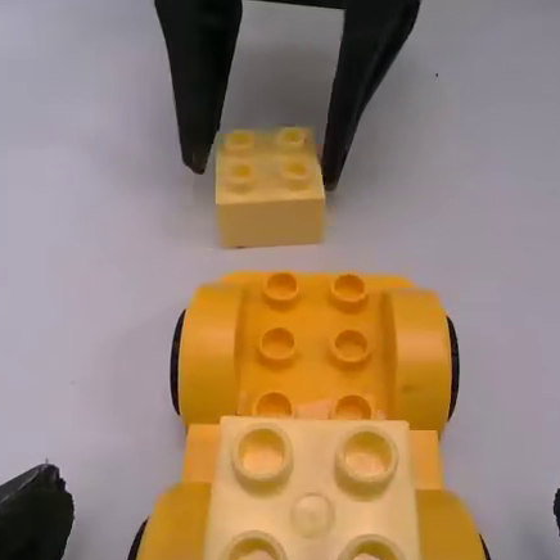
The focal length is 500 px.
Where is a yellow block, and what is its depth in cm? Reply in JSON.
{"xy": [271, 199], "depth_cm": 14.6}
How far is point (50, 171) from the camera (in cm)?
18.1
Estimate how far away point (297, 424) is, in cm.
8.5
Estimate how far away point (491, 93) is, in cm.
21.7
